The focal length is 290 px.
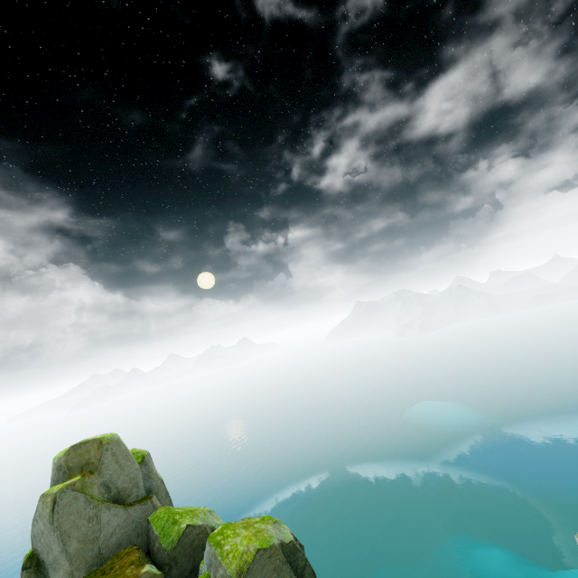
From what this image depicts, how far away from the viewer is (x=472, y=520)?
5631 cm

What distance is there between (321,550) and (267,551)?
228 ft

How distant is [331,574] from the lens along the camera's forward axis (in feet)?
173

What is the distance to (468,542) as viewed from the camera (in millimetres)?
43812

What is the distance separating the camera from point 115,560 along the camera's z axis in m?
9.24

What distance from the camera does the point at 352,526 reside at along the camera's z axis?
201 ft

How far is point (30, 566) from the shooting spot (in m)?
9.42

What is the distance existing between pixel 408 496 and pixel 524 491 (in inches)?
889

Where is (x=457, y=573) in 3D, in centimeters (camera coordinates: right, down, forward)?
(2317, 3919, 3975)

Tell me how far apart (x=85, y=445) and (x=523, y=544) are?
6484cm

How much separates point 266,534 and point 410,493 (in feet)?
255

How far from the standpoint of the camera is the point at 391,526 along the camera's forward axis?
190 ft

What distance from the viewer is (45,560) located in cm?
945

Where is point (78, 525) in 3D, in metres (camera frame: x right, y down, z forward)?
(-6.82, 7.64, 9.34)

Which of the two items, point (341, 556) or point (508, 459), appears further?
point (508, 459)

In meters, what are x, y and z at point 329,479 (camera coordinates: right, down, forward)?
(10.84, 51.27, 77.94)

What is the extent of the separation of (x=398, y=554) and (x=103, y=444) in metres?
58.9

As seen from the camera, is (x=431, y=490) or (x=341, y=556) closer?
(x=341, y=556)

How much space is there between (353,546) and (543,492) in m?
37.9

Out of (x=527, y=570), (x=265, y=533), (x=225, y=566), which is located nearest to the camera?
(x=225, y=566)

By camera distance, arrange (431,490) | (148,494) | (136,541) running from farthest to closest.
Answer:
(431,490)
(148,494)
(136,541)

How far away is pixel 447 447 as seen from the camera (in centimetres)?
7744

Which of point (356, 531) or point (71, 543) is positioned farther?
point (356, 531)
